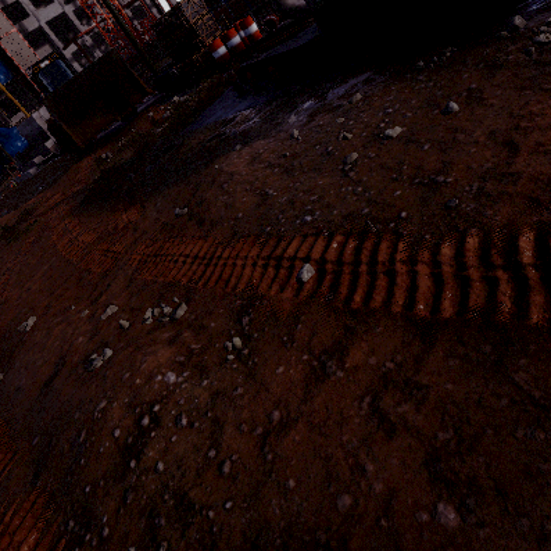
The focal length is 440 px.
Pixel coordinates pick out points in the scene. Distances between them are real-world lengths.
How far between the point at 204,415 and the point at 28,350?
3307 mm

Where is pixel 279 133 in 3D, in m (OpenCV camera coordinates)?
(0.04, -2.14, 6.54)

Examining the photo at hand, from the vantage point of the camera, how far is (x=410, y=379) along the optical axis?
2.55 m

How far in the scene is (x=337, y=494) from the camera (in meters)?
2.28

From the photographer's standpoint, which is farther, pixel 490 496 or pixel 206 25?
pixel 206 25

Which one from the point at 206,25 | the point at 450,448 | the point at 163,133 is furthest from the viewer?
the point at 206,25

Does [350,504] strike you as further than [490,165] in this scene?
No

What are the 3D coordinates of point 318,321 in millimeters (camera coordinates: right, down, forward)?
(277, 302, 3162)

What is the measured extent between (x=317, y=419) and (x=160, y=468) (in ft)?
3.36

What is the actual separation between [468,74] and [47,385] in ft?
17.7

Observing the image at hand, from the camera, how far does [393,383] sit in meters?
2.57

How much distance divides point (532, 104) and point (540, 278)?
6.94 feet

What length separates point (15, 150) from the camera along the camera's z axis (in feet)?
154

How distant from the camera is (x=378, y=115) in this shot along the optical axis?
517cm

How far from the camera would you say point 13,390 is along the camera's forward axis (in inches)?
185

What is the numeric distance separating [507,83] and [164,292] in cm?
391

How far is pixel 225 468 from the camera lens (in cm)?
265

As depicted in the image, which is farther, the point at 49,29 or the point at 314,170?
the point at 49,29

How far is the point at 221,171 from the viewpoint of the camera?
6.22 metres

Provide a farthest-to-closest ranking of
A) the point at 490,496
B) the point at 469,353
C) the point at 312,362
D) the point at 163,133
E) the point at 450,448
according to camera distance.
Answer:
the point at 163,133 > the point at 312,362 > the point at 469,353 > the point at 450,448 > the point at 490,496

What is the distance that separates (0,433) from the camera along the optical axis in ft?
13.4

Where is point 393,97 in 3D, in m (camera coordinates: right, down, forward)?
(1.39, -2.15, 5.34)

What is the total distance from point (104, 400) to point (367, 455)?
79.3 inches
